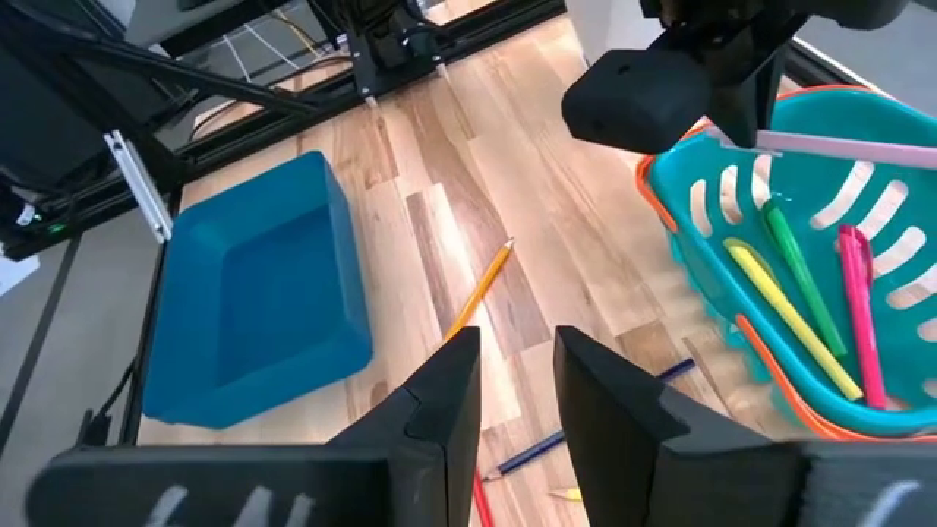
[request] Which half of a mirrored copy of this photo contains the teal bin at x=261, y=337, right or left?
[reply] right
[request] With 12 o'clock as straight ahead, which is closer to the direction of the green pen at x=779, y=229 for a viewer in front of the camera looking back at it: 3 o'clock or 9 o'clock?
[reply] 9 o'clock
